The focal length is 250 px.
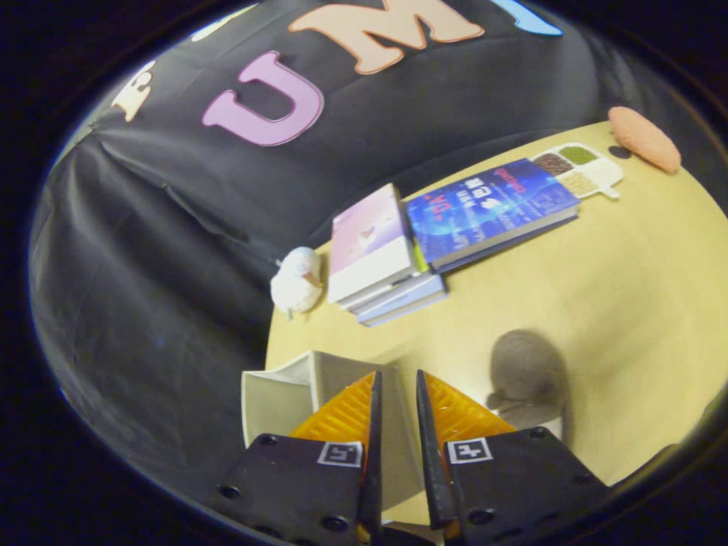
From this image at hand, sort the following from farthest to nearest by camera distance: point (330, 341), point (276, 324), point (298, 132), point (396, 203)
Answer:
point (276, 324) → point (298, 132) → point (330, 341) → point (396, 203)

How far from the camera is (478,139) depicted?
541 millimetres

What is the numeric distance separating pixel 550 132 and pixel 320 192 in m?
0.738

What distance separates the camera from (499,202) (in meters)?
0.333

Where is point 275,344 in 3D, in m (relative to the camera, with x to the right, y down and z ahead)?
(-0.247, 0.218, 0.625)

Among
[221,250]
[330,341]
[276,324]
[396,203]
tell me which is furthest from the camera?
[221,250]

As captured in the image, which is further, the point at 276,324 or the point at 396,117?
the point at 276,324

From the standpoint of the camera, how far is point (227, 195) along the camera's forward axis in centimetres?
68.5

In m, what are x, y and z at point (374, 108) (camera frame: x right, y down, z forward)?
(0.007, -0.479, 0.497)

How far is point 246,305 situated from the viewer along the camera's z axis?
75.7 centimetres

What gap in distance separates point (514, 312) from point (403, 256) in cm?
18.0

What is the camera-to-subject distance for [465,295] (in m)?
0.349

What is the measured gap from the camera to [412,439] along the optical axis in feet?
0.877

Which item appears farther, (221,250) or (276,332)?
(221,250)

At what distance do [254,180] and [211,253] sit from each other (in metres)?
0.307

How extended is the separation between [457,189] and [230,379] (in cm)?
79.7

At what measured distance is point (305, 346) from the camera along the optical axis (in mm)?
541

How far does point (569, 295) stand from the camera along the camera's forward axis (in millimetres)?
240

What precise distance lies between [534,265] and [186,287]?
85.4 cm

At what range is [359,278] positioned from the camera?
37.5 centimetres

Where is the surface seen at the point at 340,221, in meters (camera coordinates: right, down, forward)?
(-0.053, -0.128, 0.525)

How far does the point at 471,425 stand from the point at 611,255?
338 millimetres

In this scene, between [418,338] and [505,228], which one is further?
[418,338]
